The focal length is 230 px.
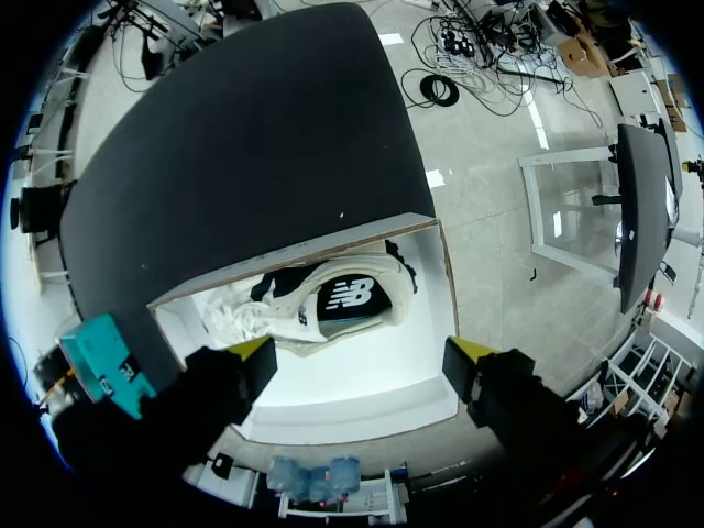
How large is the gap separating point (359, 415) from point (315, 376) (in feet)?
0.333

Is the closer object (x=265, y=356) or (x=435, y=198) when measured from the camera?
(x=265, y=356)

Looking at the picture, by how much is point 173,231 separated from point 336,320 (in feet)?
1.001

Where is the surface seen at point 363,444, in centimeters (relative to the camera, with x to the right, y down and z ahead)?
(5.7, 157.8, 150.3)

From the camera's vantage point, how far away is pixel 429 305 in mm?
321

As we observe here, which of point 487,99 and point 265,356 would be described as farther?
point 487,99

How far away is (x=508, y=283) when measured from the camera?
45.89 inches

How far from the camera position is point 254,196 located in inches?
11.22

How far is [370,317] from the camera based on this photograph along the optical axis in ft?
0.777

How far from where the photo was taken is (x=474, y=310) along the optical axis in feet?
3.935

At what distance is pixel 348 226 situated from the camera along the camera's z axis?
0.295 metres

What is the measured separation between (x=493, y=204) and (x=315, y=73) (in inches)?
44.34

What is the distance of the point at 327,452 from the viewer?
60.53 inches

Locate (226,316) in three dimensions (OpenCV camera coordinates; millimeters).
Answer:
(-143, 62, 219)

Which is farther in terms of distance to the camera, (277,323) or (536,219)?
(536,219)

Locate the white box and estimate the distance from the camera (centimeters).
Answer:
[363,389], 36.1 centimeters

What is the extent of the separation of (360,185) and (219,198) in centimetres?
20.2

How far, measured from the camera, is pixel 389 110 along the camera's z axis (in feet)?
0.855
